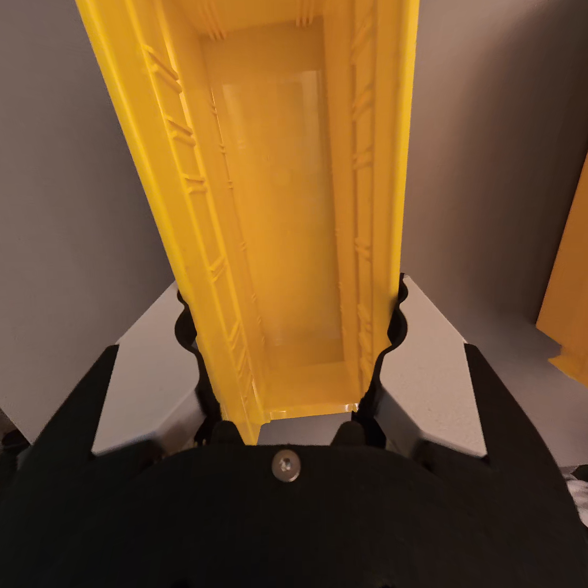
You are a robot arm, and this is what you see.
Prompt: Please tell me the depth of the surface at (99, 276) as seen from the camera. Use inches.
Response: Relative to the camera, the surface at (99, 276) sits at a depth of 8.4 in.

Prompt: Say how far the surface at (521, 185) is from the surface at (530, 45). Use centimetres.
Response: The real-world distance between the surface at (521, 185) and the surface at (530, 45) is approximately 8.6 cm.

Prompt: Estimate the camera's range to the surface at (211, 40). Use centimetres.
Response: The distance from the camera to the surface at (211, 40) is 15.3 cm.

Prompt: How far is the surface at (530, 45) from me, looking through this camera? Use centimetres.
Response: The range from the camera to the surface at (530, 45) is 15.9 cm.

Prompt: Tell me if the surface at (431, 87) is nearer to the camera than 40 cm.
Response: Yes.

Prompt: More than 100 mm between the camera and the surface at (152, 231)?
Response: Yes.

